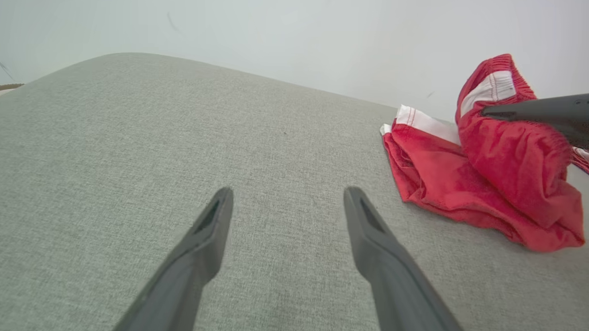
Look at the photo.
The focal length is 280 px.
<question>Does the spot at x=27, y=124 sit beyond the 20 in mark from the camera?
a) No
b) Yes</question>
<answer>a)</answer>
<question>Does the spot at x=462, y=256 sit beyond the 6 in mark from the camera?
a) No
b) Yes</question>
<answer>b)</answer>
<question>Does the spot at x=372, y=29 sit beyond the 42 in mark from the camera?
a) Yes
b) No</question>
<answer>b)</answer>
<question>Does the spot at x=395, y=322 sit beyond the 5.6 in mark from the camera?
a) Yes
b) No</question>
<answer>b)</answer>
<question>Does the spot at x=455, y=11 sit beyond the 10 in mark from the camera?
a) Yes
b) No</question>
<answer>a)</answer>
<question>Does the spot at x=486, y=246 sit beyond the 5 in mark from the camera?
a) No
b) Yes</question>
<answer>b)</answer>
